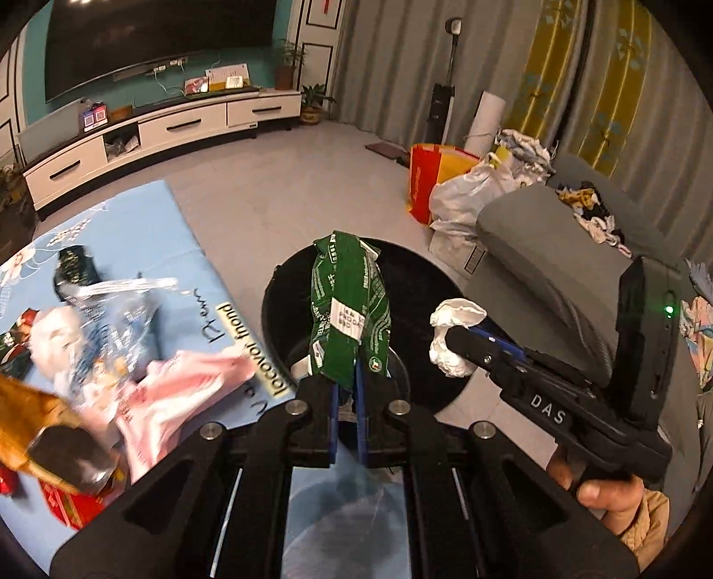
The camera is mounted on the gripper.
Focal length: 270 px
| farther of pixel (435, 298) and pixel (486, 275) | pixel (486, 275) |
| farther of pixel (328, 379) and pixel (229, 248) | pixel (229, 248) |
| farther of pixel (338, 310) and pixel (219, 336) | pixel (219, 336) |
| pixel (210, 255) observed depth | 0.87 metres |
